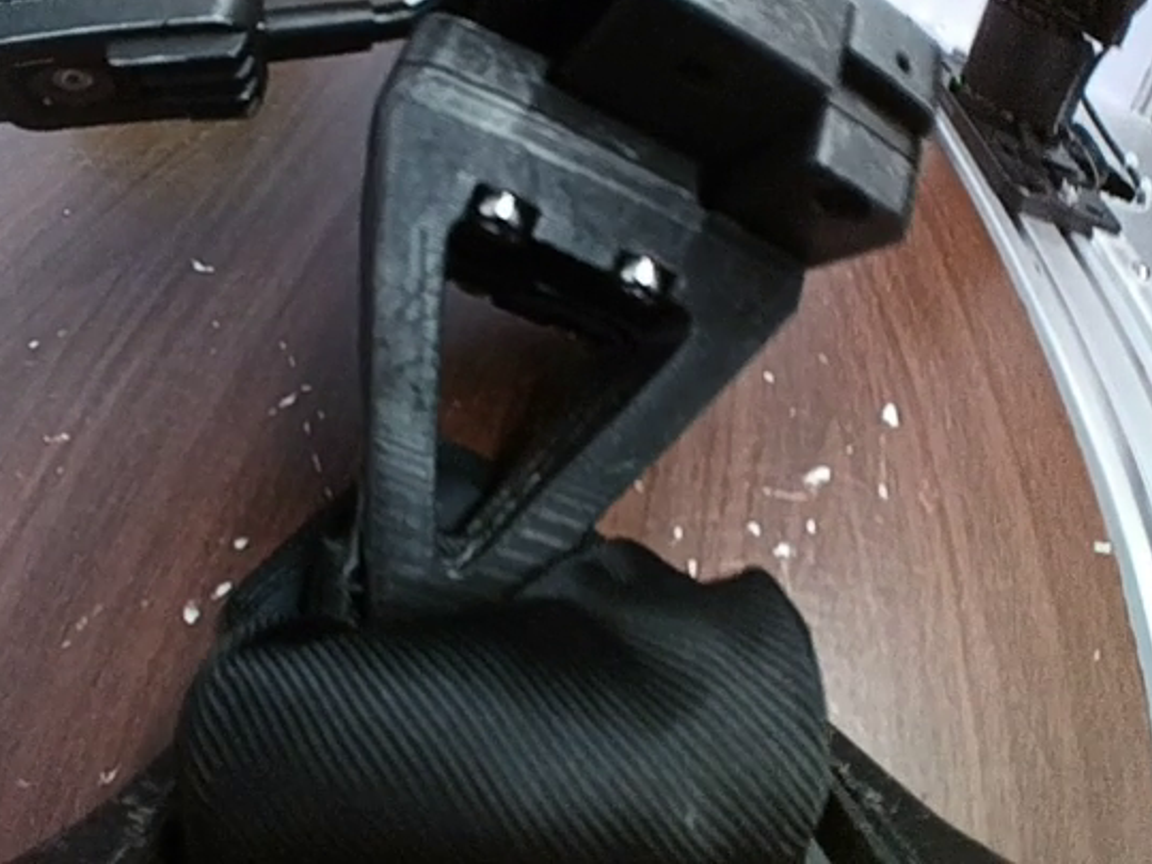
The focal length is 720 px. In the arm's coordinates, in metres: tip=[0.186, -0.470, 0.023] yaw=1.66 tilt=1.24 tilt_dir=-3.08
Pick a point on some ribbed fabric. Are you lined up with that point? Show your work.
Ribbed fabric: at (624, 713)
Going straight down, the gripper lands at: (515, 745)
Gap right in the image: about 0.007 m
Gap up in the image: about -0.007 m, ignoring height (the point only appears above the landing spot because of the viewpoint)
Image right, in the arm's axes = (cos(yaw), sin(yaw)) = (cos(1.66), sin(1.66)) = (-0.089, 0.996)
Image up, in the arm's axes = (-sin(yaw), cos(yaw)) = (-0.996, -0.089)
Move = gap right * image right + gap up * image up = 0.007 * (-0.089, 0.996) + (-0.007) * (-0.996, -0.089) = (0.006, 0.008) m
Goal = tip + move = (0.186, -0.470) + (0.006, 0.008) = (0.192, -0.462) m
Length of the move = sqrt(0.006^2 + 0.008^2) = 0.010 m
Lined up (within 0.02 m)? 0.010 < 0.02, so yes
